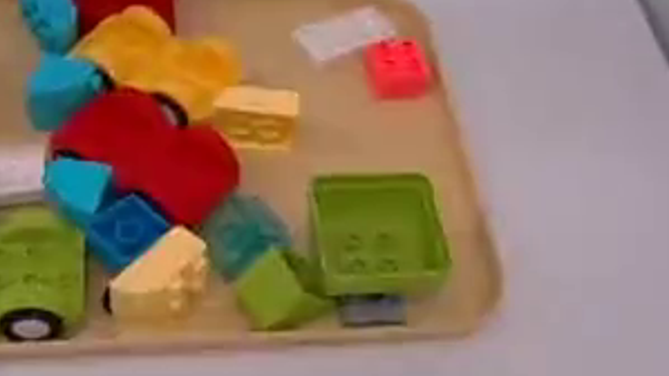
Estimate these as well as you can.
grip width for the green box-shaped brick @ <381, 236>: 2.7 inches
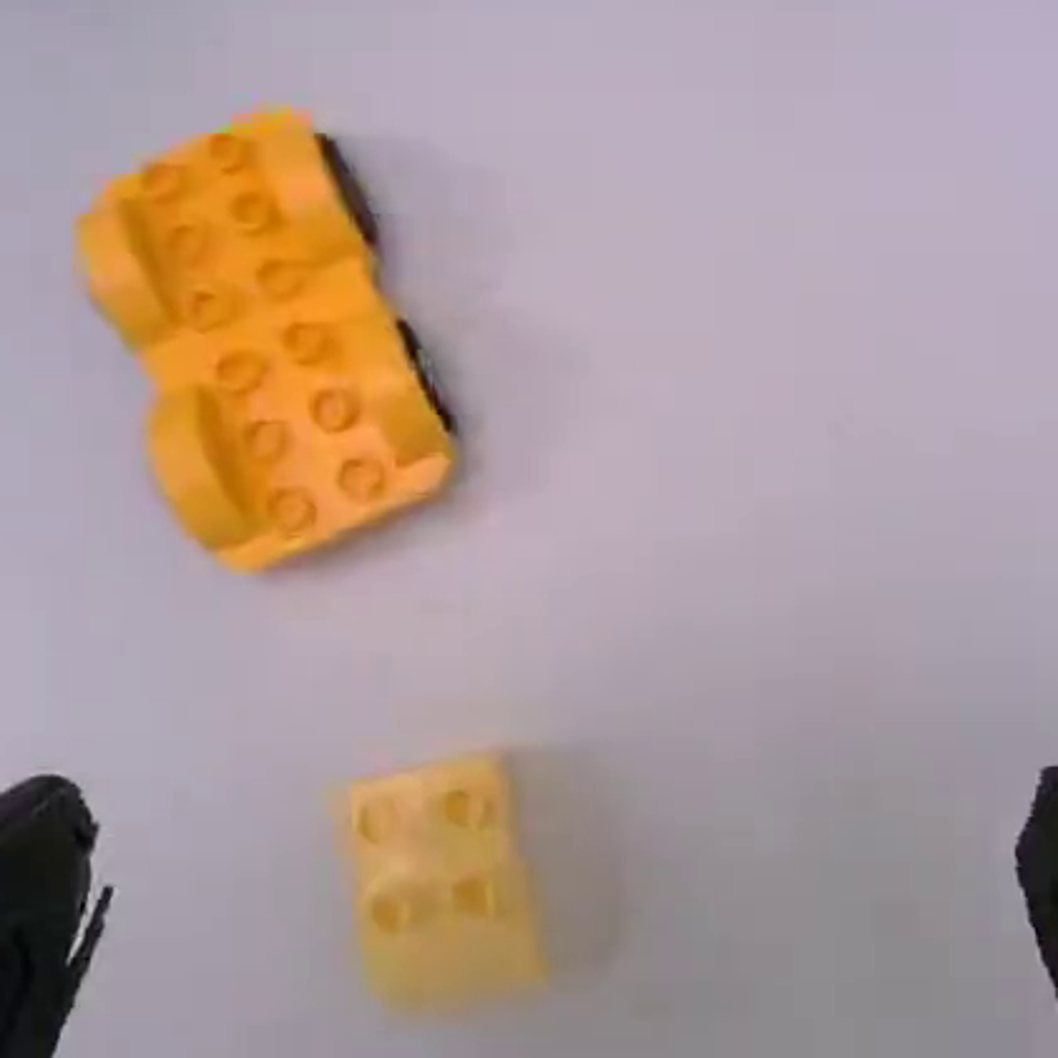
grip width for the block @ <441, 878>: 1.3 inches
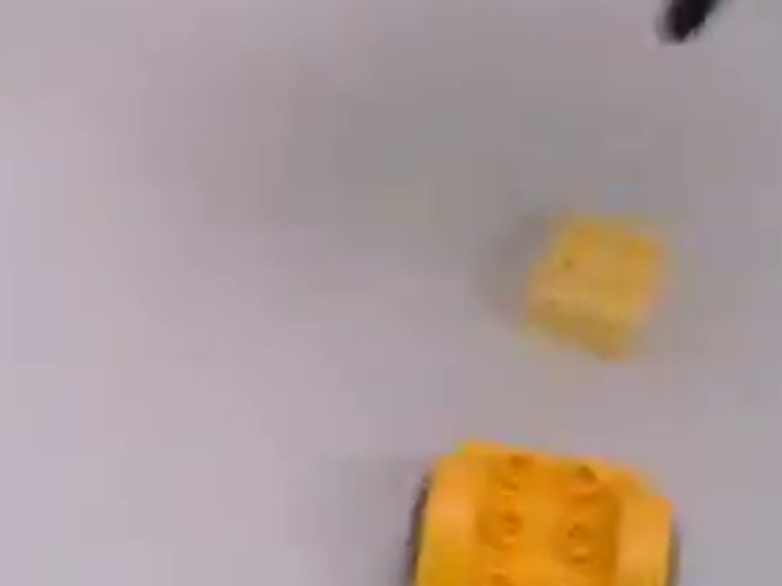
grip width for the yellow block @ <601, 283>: 1.4 inches
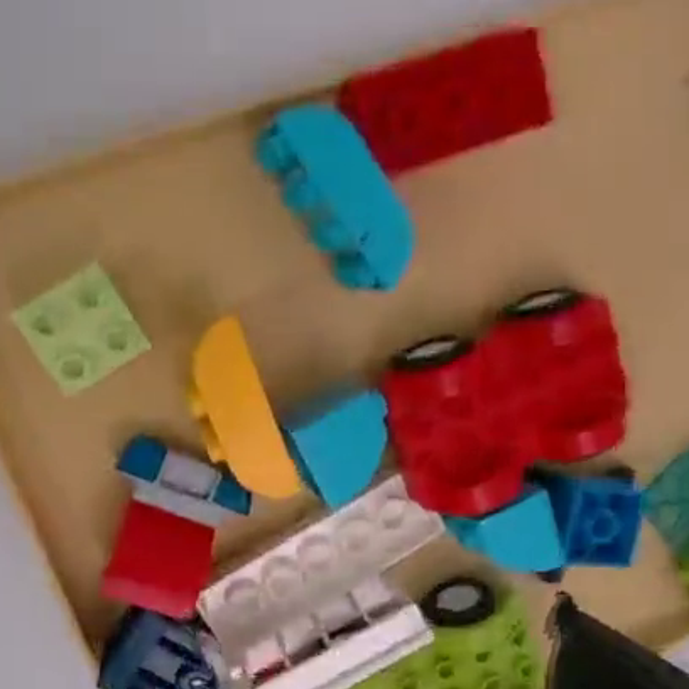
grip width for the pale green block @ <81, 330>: 1.3 inches
